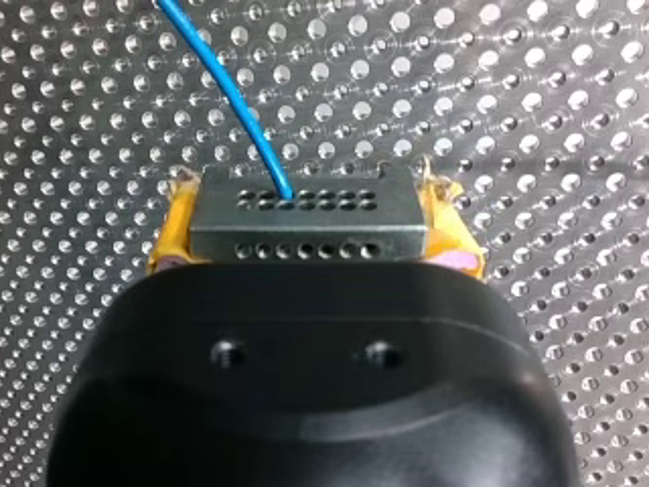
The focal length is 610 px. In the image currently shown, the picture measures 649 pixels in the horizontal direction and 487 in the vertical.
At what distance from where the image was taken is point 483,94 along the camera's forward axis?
0.297 meters

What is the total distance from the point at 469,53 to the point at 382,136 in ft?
0.186

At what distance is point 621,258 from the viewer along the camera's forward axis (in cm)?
32.0

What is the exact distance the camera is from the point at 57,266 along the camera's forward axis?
0.401 metres

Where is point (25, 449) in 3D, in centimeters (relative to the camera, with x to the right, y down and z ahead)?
(-25.1, 17.3, 49.7)

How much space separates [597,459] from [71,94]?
0.379m

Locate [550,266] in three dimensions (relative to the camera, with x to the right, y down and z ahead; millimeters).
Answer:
(119, 12, 330)

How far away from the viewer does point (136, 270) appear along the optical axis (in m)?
0.388

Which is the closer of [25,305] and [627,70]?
[627,70]

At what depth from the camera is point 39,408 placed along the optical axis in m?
0.470

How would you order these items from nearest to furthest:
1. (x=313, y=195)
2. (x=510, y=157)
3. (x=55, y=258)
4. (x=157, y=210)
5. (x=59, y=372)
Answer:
(x=313, y=195) → (x=510, y=157) → (x=157, y=210) → (x=55, y=258) → (x=59, y=372)

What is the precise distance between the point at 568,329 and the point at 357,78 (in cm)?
17.9

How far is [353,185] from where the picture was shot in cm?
13.1

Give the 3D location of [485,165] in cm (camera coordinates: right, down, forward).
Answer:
(8.1, -3.9, 31.2)

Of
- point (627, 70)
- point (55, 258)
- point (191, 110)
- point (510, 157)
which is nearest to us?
point (627, 70)

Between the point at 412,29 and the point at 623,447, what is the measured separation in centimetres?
27.1

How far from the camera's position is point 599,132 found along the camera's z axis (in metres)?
0.295

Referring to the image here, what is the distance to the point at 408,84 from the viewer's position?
302 mm

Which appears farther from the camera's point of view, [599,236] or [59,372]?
[59,372]

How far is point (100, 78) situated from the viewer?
333 mm

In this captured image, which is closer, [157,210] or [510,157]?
[510,157]

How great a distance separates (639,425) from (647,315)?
0.074m

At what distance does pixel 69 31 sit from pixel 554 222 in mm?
276
